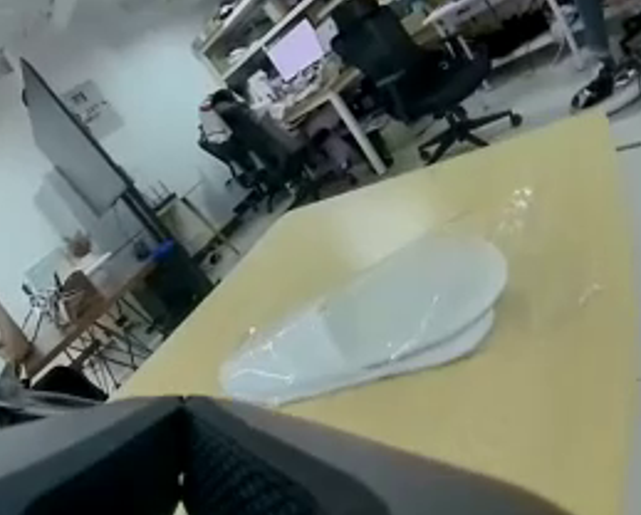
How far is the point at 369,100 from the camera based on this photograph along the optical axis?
3.72 metres

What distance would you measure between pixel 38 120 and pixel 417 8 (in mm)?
2822

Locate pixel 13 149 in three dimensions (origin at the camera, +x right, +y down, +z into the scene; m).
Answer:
(-2.673, -0.944, 2.464)

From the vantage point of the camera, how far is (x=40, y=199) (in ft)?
8.26

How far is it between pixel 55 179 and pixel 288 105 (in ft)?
6.31

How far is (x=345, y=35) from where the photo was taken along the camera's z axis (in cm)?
209.6

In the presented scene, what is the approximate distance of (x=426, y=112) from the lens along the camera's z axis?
2022 mm

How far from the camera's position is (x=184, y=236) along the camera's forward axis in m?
3.18

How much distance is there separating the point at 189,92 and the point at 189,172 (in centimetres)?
97.0

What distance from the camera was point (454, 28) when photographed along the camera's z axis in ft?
8.29

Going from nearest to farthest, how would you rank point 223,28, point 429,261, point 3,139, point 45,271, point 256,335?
point 429,261
point 256,335
point 45,271
point 3,139
point 223,28

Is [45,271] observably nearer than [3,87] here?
Yes

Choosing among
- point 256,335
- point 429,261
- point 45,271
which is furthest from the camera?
point 45,271

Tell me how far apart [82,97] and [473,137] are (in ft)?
10.67

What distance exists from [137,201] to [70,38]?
8.484 feet

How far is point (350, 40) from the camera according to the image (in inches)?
82.97

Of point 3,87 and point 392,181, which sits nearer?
point 392,181

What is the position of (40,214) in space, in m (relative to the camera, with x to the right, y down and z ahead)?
(-2.394, -0.342, 2.609)

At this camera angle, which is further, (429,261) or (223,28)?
(223,28)

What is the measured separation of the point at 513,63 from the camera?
113.49 inches

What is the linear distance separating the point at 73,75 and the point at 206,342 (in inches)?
141.59

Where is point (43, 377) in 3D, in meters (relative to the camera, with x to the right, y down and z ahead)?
(-1.233, 0.610, 1.387)

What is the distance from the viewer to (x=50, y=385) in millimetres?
1386
